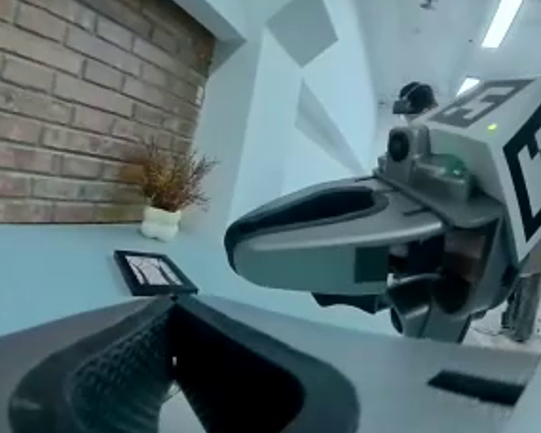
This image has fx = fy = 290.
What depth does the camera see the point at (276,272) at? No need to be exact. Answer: It's 0.15m away.
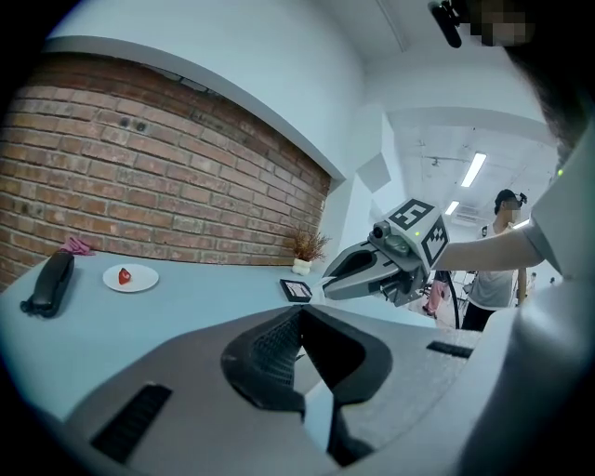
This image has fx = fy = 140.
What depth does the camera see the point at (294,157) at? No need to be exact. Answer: It's 0.74m away.
